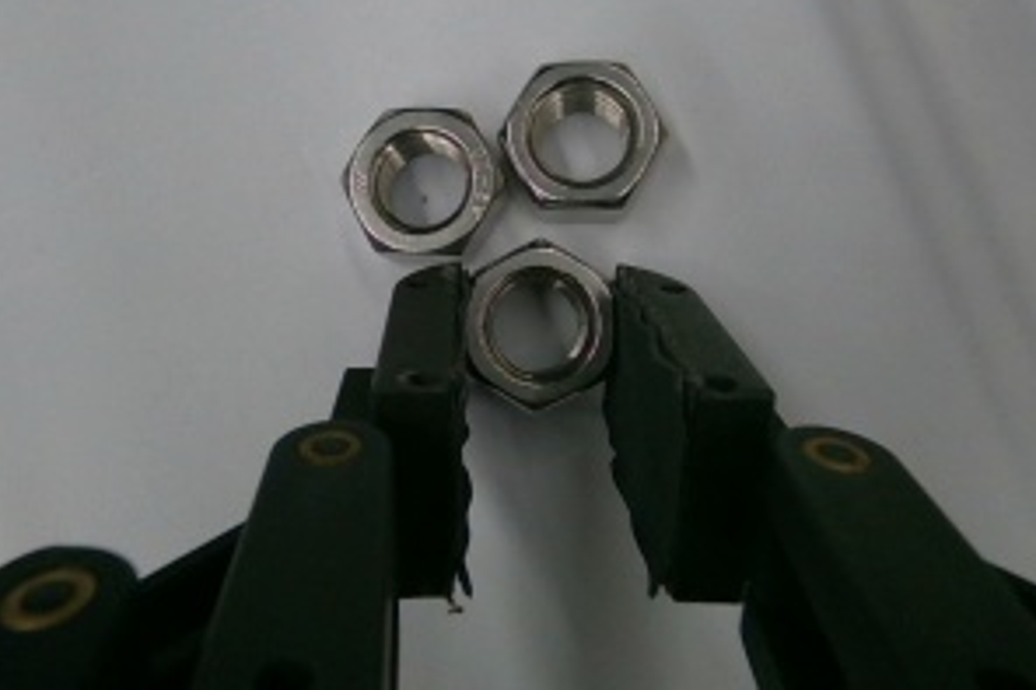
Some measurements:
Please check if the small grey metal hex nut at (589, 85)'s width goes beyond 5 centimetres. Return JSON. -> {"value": false}
